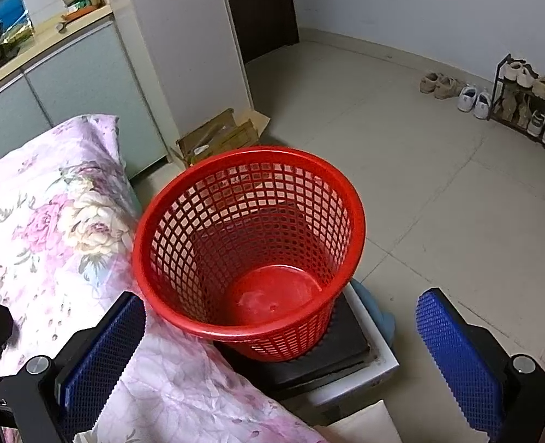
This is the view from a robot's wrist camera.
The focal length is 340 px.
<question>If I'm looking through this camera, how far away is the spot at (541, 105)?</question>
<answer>Approximately 1.060 metres.</answer>
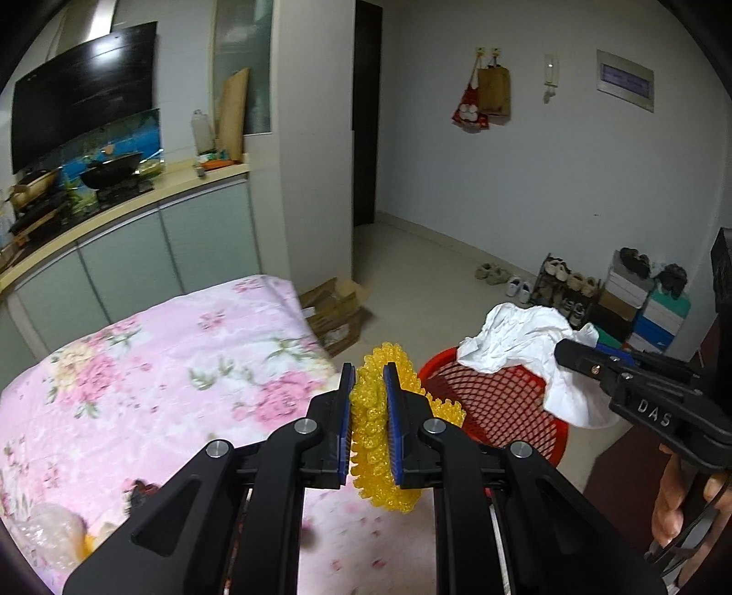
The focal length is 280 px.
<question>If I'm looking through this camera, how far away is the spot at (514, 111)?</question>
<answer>Approximately 1.259 metres.</answer>
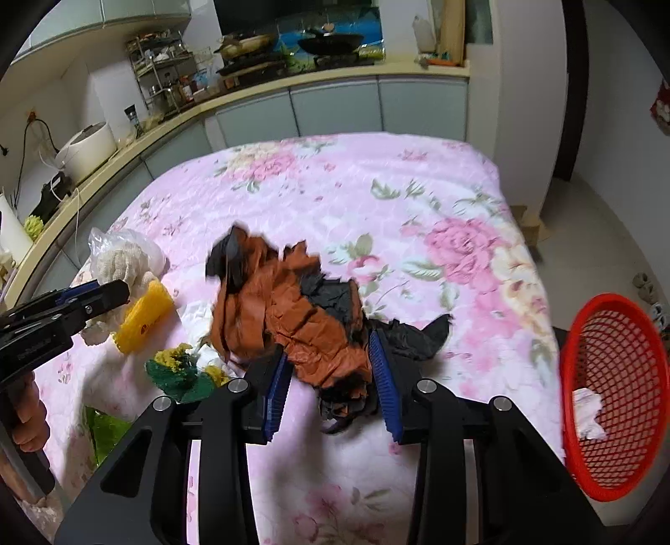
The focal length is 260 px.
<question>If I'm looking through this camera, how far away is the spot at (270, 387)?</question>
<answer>Approximately 0.078 metres.</answer>
